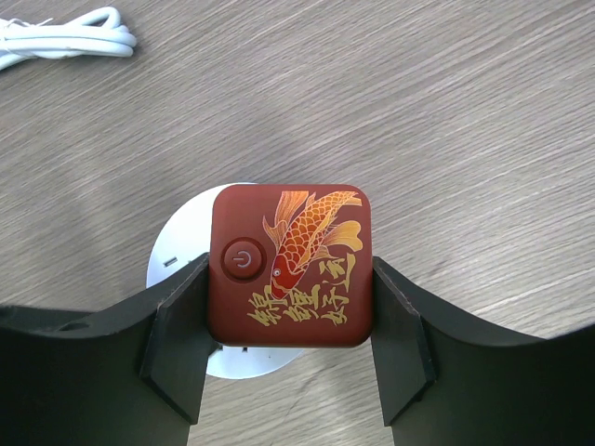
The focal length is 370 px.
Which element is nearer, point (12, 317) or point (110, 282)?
point (12, 317)

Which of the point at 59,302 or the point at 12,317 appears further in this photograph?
the point at 59,302

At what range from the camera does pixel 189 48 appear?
0.259 metres

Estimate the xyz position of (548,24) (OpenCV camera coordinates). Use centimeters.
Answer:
(14.9, -11.8, 21.5)

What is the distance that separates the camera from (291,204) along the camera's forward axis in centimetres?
12.6

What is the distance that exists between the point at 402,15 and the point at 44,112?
27.3cm

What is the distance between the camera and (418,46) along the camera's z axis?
0.749ft

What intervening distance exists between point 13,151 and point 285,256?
0.281m

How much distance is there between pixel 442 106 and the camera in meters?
0.223

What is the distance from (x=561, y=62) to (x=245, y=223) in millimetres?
215

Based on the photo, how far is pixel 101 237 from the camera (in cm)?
26.3

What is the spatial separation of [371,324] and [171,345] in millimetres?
62

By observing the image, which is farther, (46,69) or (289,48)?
(46,69)

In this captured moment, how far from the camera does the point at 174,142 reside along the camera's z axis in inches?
10.10

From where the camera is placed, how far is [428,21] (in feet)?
0.749

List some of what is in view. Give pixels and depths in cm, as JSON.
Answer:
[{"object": "round white socket", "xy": [178, 249], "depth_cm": 19.4}, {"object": "red plug", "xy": [291, 265], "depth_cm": 12.0}]

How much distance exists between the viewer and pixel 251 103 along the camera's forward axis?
0.247m

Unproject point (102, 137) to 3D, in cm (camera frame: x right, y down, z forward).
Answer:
(-14.6, -6.3, 26.8)
